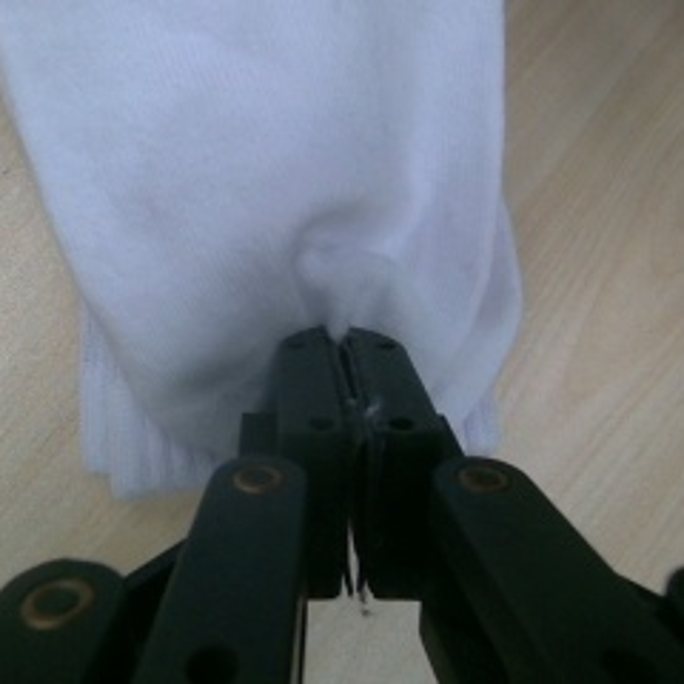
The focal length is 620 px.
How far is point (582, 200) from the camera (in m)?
0.142
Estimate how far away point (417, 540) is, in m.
0.076
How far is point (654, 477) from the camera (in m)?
0.146
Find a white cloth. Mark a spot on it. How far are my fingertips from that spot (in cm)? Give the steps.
Where the fingertips would meet: at (329, 383), depth ≈ 11.4 cm
White cloth: at (260, 135), depth ≈ 10.5 cm
Forward = object depth - fingertip depth = 10.5 - 11.4 = -0.9 cm
Right of the fingertips ≈ -1.2 cm
Down from the fingertips ≈ -4.3 cm
Distance = √(forward² + right² + down²) = √((-0.9)² + (-1.2)² + (-4.3)²) = 4.6 cm
